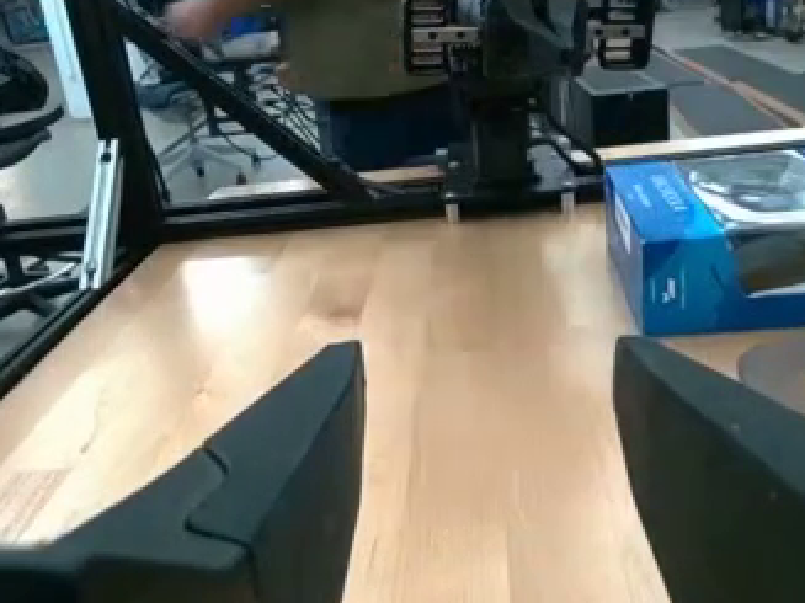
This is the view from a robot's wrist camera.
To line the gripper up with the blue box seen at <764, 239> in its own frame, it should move 7.5 inches right and 4.3 inches down.
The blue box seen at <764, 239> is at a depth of 18.8 inches.
